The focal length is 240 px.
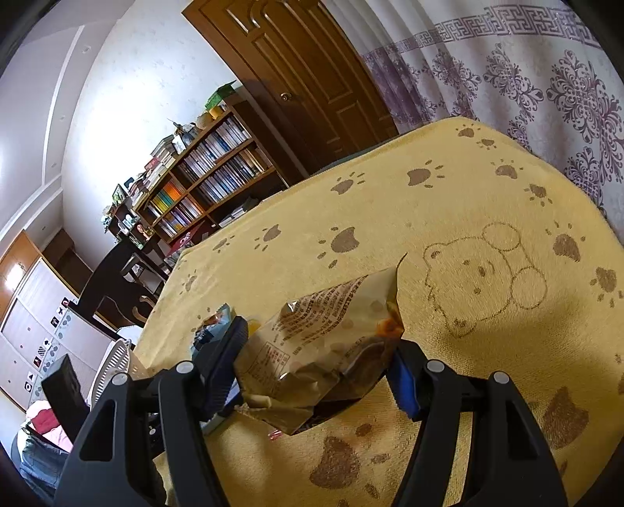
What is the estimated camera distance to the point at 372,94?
1272mm

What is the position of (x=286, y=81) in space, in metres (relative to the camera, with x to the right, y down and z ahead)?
(-0.164, -1.180, 1.295)

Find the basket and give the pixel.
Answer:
(113,359)

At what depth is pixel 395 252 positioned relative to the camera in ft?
0.773

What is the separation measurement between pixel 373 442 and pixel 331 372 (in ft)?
0.351

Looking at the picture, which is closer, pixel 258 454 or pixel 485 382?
pixel 485 382

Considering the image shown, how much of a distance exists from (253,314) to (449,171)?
1.051 feet

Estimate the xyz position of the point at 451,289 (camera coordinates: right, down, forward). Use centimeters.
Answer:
(11.7, 2.7, 17.3)

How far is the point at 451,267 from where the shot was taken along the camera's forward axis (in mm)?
185

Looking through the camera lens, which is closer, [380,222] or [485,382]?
[485,382]

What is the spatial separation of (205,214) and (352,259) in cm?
195.5

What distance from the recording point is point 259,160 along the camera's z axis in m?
1.567

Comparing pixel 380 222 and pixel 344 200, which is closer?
pixel 380 222

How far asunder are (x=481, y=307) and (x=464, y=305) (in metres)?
0.015

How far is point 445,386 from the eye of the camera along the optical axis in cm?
6.2

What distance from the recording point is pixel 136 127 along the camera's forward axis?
1.596 meters

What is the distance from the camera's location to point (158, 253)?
2.225 metres

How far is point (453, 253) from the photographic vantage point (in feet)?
0.630
